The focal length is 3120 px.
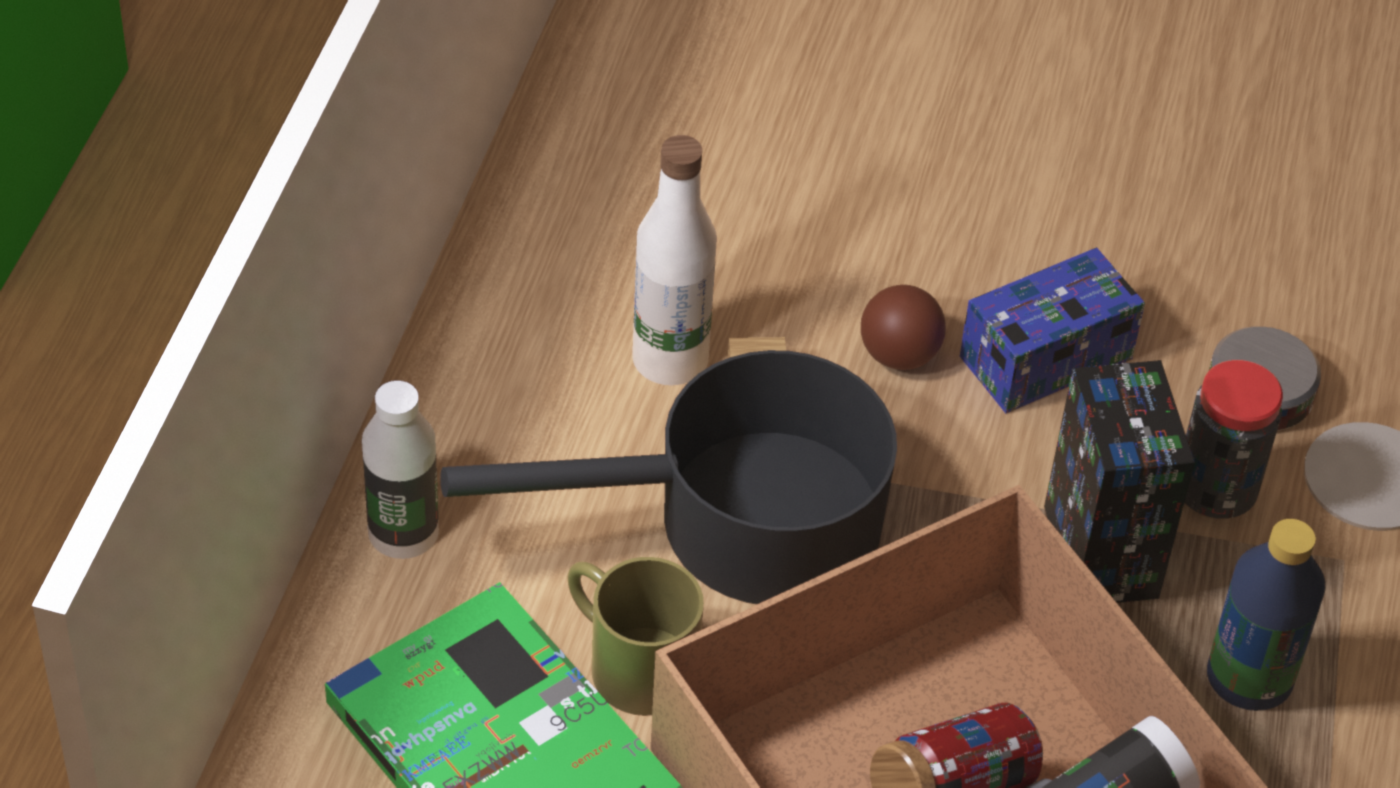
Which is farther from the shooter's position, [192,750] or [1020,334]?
[1020,334]

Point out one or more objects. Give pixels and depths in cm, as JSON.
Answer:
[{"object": "bottle", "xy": [1267, 619], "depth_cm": 217.0}]

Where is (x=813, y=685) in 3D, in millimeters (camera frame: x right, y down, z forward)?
(82, 210, 2247)

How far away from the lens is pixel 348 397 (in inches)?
91.76

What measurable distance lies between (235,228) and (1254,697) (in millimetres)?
803

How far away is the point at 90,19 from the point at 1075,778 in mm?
2111

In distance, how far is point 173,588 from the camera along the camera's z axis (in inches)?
79.19

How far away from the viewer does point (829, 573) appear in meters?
2.166

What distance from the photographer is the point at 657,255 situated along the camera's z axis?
2321 millimetres

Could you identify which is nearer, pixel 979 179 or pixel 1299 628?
pixel 1299 628

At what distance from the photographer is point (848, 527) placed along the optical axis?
88.29 inches

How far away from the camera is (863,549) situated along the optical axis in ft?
7.511

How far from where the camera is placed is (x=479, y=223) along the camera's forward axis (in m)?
2.529

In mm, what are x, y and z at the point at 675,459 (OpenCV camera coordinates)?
(-18, 47, 2259)

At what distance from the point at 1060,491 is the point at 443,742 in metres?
0.496

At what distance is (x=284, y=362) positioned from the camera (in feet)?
7.019

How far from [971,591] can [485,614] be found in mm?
357
